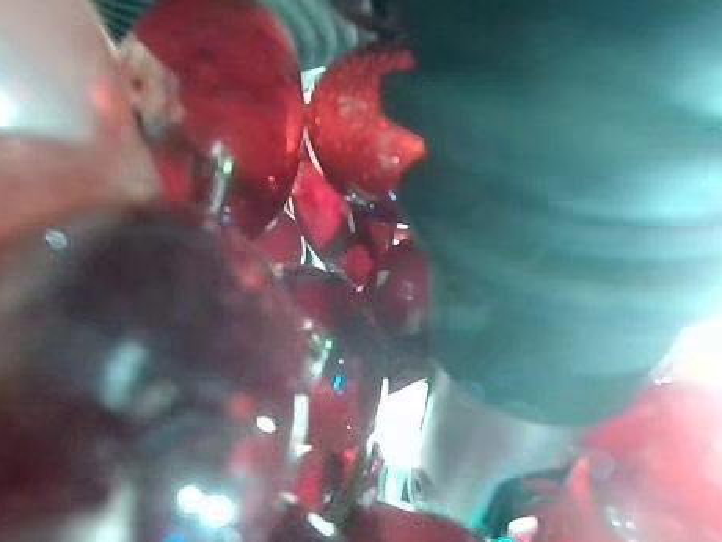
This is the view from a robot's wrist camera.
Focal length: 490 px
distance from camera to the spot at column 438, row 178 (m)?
0.066
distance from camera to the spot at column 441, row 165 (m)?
0.066
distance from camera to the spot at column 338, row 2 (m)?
0.077
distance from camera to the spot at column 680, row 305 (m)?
0.059
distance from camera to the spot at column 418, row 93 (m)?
0.068
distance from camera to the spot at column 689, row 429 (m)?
0.072
